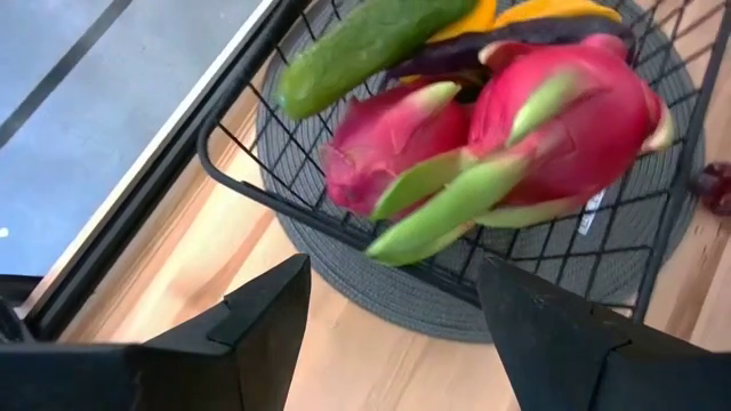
[INFO] the cucumber camera depth (cm): 21.8
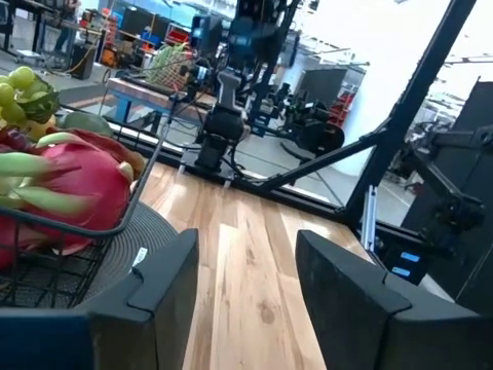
[INFO] the basket near x=34, y=283 camera depth (cm): 30.4
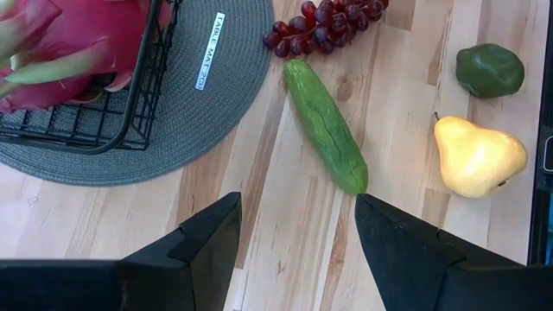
[INFO] the dragon fruit camera depth (cm): 18.2
